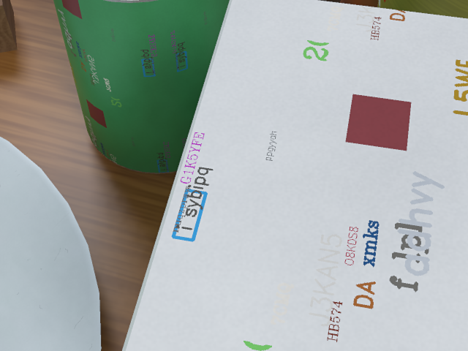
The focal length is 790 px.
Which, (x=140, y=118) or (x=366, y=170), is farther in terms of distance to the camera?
(x=140, y=118)

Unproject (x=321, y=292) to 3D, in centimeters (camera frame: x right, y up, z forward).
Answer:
(1.5, -2.1, 13.9)

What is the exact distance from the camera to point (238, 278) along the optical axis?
0.461ft

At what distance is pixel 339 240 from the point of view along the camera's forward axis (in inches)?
5.70

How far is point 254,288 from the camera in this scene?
5.48 inches

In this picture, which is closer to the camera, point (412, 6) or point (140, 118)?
point (412, 6)

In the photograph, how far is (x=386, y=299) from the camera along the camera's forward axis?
13.8 cm

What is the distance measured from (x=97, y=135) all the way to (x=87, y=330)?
0.313ft

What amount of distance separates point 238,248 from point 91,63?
186 millimetres

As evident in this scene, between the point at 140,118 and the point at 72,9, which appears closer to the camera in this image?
the point at 72,9

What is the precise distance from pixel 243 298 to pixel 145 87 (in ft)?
0.613

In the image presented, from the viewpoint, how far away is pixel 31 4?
435mm

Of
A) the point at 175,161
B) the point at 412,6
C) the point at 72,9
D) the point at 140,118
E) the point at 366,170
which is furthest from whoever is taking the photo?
the point at 175,161

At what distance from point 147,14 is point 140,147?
7.7cm

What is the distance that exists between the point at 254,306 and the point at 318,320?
0.037 ft

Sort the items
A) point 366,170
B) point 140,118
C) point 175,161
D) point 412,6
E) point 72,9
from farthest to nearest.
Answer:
point 175,161 > point 140,118 > point 72,9 > point 412,6 > point 366,170

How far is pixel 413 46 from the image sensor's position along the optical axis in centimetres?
17.4

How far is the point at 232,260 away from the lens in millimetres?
143

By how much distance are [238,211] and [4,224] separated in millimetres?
209

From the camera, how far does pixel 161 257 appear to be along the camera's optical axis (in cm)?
14.3

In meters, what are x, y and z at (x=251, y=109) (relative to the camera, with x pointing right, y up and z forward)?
(0.004, 0.014, 0.164)

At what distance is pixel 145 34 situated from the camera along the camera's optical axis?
0.290 meters

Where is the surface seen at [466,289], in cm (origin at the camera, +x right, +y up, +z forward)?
(4.1, -2.0, 13.9)
